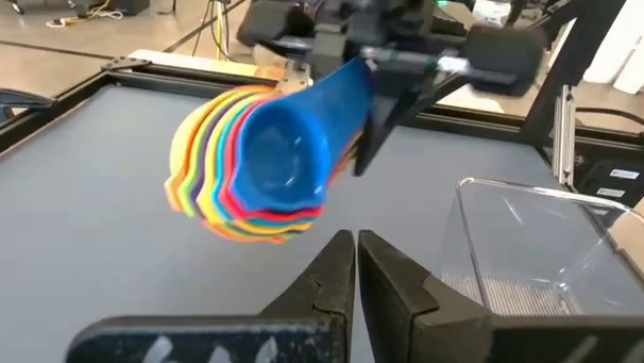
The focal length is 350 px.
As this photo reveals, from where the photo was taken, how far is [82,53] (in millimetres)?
2862

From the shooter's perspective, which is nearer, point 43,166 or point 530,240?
point 530,240

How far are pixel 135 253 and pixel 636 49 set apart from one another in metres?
4.568

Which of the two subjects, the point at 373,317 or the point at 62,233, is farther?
the point at 62,233

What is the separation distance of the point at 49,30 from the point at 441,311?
13.962ft

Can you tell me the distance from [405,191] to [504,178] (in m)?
0.162

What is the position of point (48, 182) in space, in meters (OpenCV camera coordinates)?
(-0.295, 0.001, 0.369)

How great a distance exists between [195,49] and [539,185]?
10.885ft

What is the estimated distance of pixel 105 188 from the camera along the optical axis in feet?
1.220

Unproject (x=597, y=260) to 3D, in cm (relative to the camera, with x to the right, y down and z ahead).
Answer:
(25.2, 7.2, 30.8)

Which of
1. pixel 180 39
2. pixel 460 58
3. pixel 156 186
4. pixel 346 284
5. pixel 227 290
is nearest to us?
pixel 346 284

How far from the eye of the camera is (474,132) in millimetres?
568

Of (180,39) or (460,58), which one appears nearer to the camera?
(460,58)

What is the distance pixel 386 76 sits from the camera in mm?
208

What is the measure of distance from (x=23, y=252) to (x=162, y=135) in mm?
213

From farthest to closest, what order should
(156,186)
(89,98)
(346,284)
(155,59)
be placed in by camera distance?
(155,59), (89,98), (156,186), (346,284)

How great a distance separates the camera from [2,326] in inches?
9.71

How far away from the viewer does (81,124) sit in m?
0.467

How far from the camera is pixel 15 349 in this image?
0.235 metres

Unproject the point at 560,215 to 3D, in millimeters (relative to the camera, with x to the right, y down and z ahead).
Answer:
(205, 29, 291)

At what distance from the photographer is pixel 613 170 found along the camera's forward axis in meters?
0.573

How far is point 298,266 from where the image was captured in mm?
318

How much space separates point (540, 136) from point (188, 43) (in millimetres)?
3434
